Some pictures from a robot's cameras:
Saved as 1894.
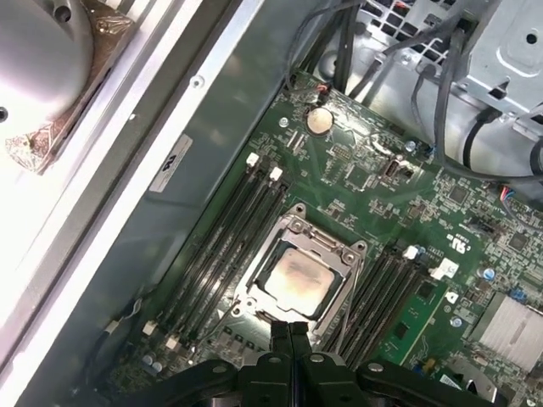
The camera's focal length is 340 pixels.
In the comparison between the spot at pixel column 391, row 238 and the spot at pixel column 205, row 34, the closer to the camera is the spot at pixel column 205, row 34.
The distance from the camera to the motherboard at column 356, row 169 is 10.4 in.
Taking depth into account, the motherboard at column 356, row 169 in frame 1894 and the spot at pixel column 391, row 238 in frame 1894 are 2.4 in apart.
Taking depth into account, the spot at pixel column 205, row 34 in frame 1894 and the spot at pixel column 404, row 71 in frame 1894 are 8.6 in apart.
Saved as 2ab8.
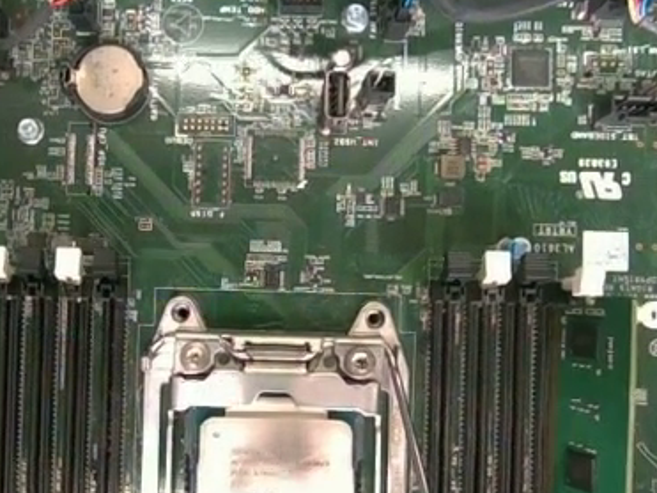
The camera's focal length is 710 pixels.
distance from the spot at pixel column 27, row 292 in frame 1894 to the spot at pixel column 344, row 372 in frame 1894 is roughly 4.3 in
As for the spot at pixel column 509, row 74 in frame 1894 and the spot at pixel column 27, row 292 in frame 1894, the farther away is the spot at pixel column 509, row 74 in frame 1894.
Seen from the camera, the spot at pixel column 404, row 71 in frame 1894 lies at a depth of 11.0 in.
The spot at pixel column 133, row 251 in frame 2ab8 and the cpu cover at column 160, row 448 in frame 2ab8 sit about 2.2 in from each other.
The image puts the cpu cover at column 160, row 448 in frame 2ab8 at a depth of 7.6 in.
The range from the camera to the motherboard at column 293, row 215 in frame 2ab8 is 8.1 in.
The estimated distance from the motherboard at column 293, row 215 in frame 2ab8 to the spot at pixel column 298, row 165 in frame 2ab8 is 0.6 in.
